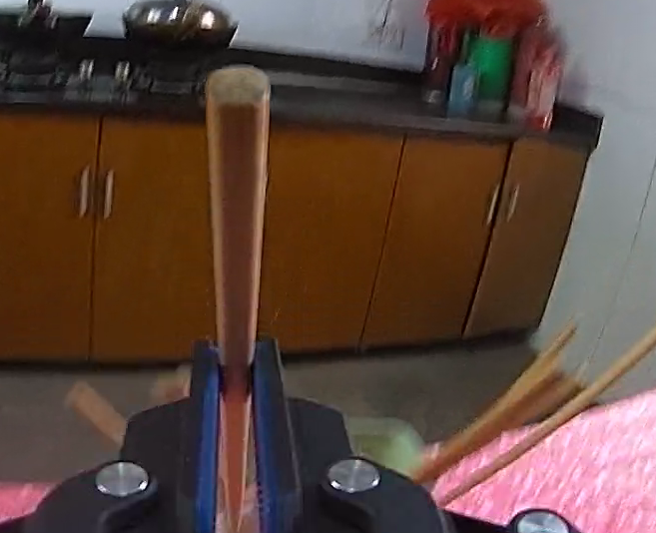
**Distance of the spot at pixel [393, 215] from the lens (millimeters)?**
1745mm

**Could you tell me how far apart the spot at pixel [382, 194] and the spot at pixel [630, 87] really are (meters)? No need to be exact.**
0.93m

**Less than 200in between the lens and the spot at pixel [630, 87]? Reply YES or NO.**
YES

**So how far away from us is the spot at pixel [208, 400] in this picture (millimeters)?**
99mm

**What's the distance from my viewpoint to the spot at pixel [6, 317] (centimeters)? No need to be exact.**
142cm

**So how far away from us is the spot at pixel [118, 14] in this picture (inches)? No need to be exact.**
68in

